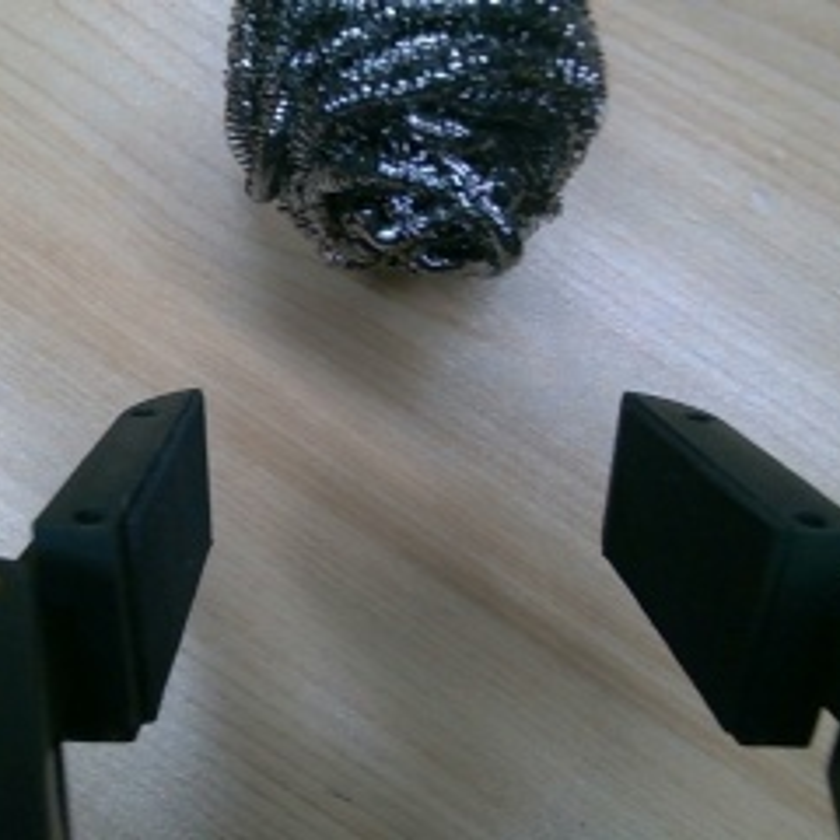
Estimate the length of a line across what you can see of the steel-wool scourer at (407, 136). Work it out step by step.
Physical size ≈ 5.0 cm
Edge pixels: (229, 136), (596, 136)
Size in the image = 596 − 229 = 367 px
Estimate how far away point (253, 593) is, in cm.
12.7
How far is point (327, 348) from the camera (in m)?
0.133
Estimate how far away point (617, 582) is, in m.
0.128
